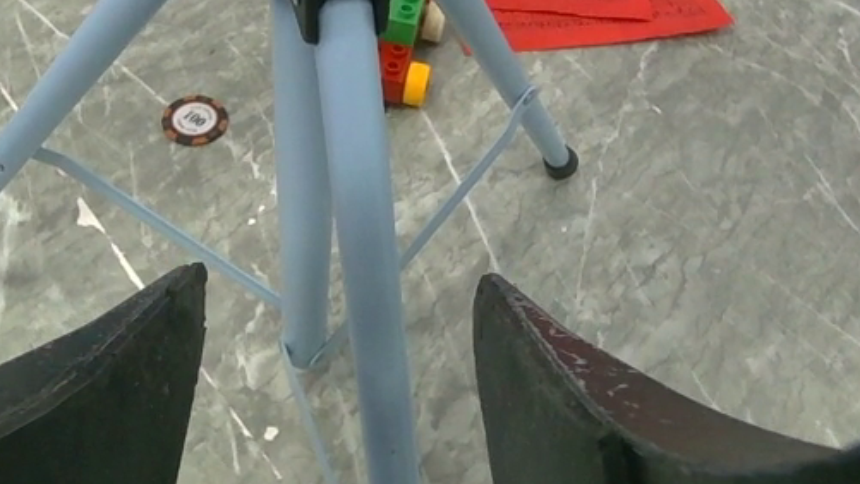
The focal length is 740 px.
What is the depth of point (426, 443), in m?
0.350
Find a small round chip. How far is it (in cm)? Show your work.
Position in the image: (194, 121)
Endpoints: (162, 121), (229, 121)
Span in the image = 229 − 162 = 67 px
Actual span ≈ 4.1 cm
Depth = focal length × actual span / span in the image = 740 × 4.1 / 67 = 45.3 cm
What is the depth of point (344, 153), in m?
0.168
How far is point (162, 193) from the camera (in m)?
0.425
